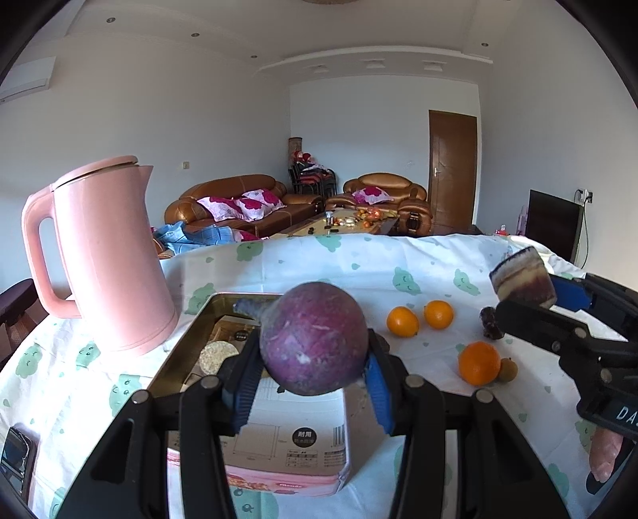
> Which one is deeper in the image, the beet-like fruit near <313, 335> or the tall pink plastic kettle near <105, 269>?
the tall pink plastic kettle
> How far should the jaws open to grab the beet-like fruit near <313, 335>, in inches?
1.7in
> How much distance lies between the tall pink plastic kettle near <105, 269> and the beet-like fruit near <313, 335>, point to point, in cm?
25.0cm
